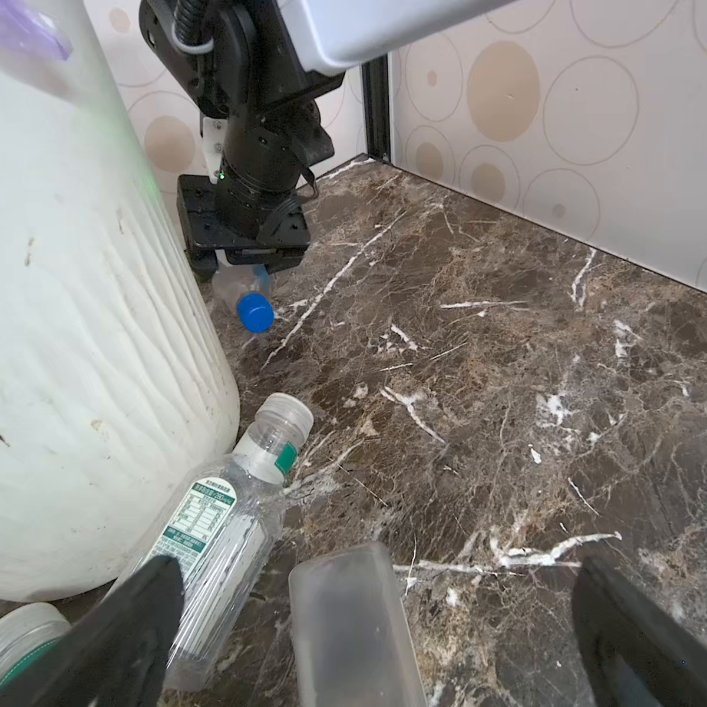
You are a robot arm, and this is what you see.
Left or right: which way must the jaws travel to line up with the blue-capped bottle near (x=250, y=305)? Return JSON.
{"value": "left"}
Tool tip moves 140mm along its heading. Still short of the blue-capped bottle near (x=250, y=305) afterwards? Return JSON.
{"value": true}
